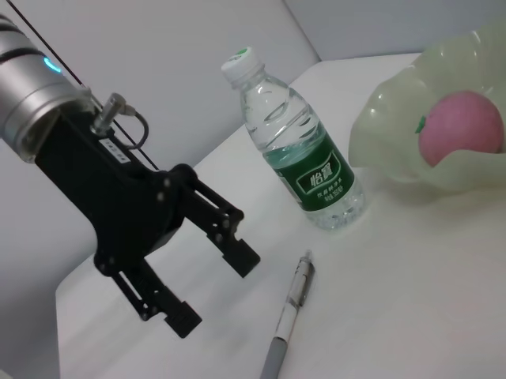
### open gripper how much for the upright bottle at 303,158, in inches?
2.3 in

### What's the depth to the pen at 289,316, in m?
0.383 m

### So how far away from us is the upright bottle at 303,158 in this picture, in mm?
404 mm

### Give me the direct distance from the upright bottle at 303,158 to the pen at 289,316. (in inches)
5.1 in

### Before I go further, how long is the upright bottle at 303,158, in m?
0.179 m

